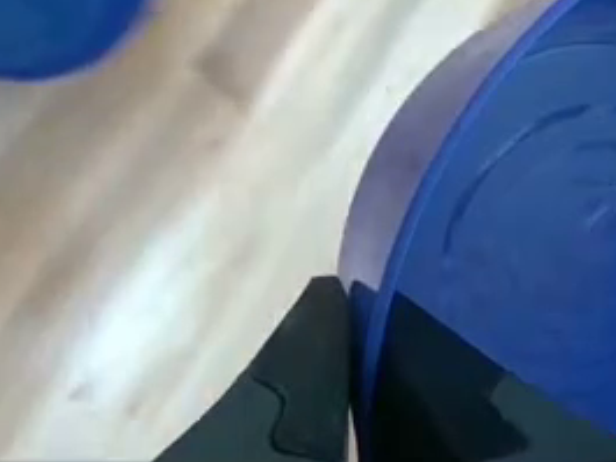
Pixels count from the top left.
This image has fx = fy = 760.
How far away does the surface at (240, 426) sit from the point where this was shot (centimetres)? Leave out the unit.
6.5

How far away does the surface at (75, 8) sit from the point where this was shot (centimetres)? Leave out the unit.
33.7

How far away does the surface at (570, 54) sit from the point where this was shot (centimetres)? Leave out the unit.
12.4

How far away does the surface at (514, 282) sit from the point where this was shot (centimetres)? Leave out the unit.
13.2

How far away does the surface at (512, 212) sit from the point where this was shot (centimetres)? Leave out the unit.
12.8

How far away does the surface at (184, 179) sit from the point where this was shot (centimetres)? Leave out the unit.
36.6

